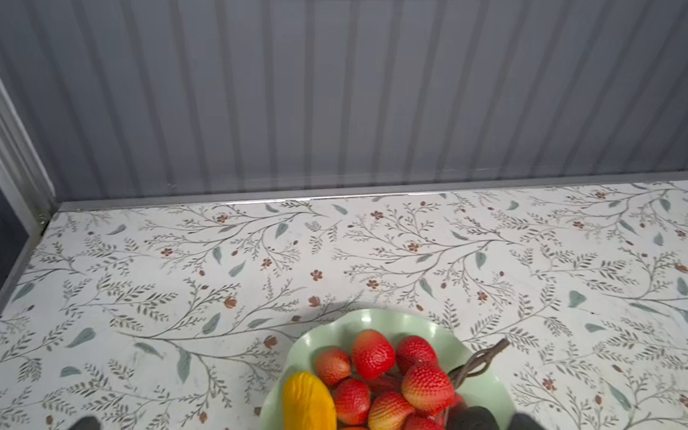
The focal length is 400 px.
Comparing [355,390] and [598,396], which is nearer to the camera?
[355,390]

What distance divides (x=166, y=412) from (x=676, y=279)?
0.657 metres

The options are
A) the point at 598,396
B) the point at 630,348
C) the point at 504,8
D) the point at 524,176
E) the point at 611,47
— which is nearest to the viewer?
the point at 598,396

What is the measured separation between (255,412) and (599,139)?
0.677 m

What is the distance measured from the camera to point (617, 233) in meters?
0.642

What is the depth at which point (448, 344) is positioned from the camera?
0.422 meters

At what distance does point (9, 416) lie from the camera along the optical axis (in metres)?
0.379

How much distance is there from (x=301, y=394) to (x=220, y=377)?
0.451 ft

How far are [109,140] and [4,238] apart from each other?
20.1cm

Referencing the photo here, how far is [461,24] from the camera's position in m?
0.557

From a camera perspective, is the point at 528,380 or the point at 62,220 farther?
the point at 62,220

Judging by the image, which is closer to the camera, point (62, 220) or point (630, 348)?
point (630, 348)

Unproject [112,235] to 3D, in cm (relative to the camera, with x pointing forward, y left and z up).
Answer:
(55.8, 34.0, -2.7)

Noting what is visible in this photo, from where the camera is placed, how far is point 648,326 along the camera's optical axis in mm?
530

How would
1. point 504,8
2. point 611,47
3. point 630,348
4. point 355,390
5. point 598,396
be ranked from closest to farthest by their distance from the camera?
point 355,390 < point 598,396 < point 630,348 < point 504,8 < point 611,47

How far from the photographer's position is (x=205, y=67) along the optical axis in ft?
1.747

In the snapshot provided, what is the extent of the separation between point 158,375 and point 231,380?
0.080 meters

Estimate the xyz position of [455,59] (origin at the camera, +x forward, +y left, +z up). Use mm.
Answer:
(587, -153, 206)

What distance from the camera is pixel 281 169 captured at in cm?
66.1

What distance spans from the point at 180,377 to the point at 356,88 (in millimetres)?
424

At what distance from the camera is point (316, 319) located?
495mm

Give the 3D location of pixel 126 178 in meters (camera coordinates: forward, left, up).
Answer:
(0.623, 0.357, 0.056)

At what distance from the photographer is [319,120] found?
616 millimetres
